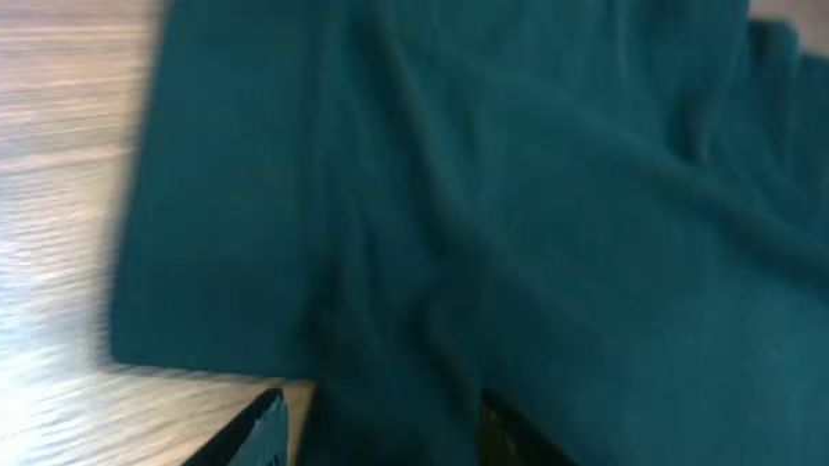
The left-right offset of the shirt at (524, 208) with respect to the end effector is 6 centimeters right.
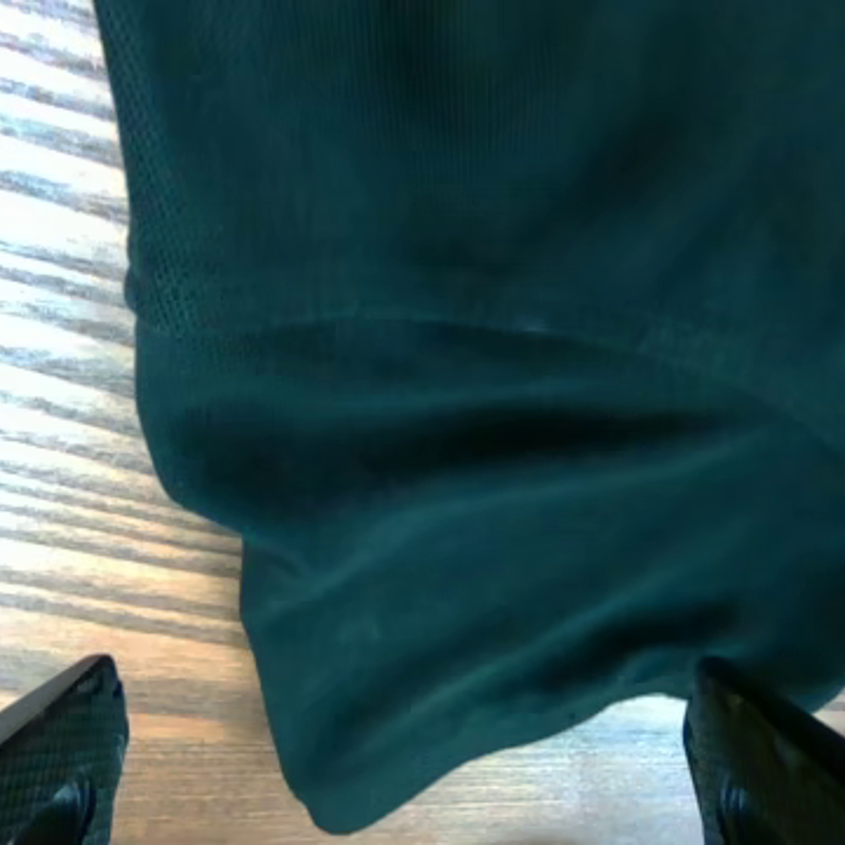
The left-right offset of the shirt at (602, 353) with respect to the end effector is 3 centimeters right.
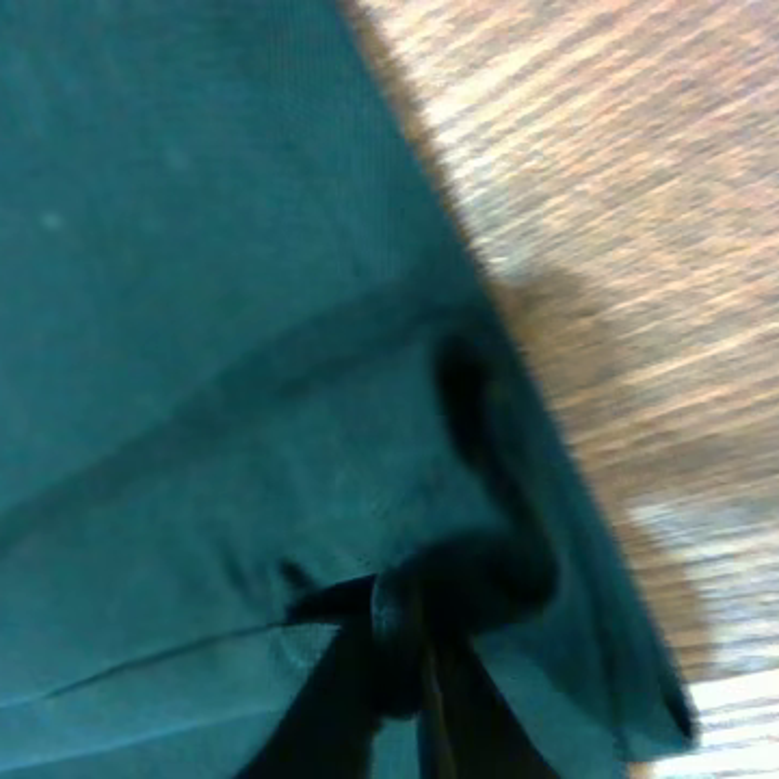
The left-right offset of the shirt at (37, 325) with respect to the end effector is 7 centimeters left.
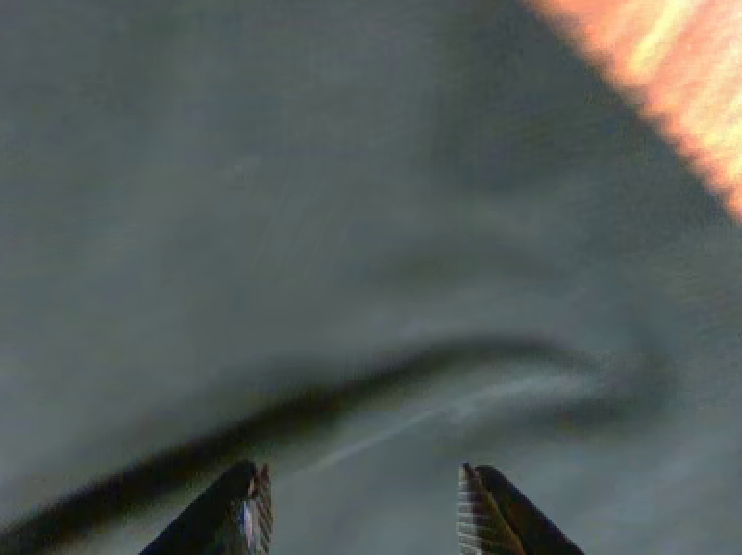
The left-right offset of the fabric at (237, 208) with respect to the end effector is 3 centimeters left.
